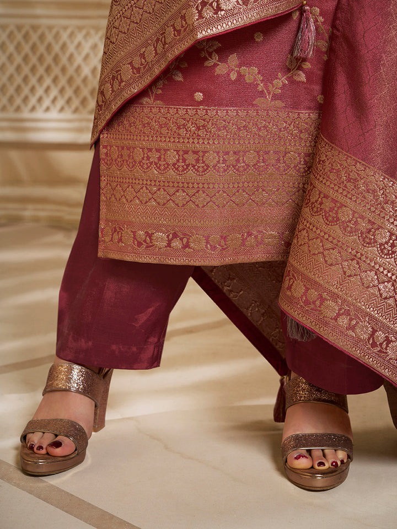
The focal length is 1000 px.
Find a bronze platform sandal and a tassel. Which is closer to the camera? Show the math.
Bronze platform sandal: pixel (313, 440), depth ≈ 142.2 cm
Tassel: pixel (280, 403), depth ≈ 159.7 cm
Comparison: 142.2 < 159.7
Answer: bronze platform sandal
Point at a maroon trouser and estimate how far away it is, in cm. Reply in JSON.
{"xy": [145, 307], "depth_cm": 148.4}
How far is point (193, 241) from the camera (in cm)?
138.7
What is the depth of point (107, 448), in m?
1.49
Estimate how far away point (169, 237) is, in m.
1.39
